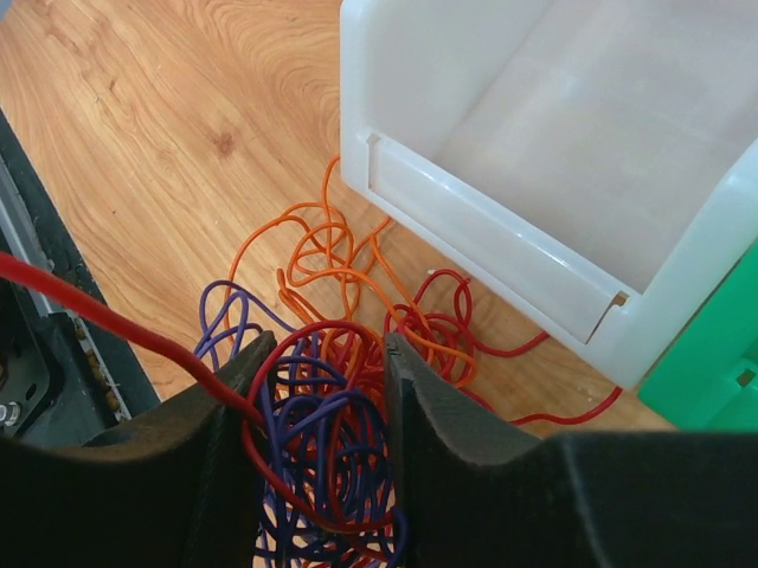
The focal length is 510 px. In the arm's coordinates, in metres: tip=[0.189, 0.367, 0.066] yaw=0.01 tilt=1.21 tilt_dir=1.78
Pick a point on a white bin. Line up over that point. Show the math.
White bin: at (585, 139)
Where the gripper would land: (406, 369)
Error right in the picture ≈ 0.073 m
Error up in the picture ≈ 0.077 m
Picture right, in the arm's axes = (cos(yaw), sin(yaw)) = (cos(0.01), sin(0.01)) = (1.000, 0.010)
Picture up, in the arm's axes = (-sin(yaw), cos(yaw)) = (-0.010, 1.000)
Move = error right × picture right + error up × picture up = 0.073 × (1.000, 0.010) + 0.077 × (-0.010, 1.000) = (0.072, 0.078) m
New position = tip + move = (0.189, 0.367) + (0.072, 0.078) = (0.261, 0.445) m
Distance to move = √(0.072² + 0.078²) = 0.106 m
Lined up before moving (within 0.02 m)? 0.106 ≥ 0.02, so no
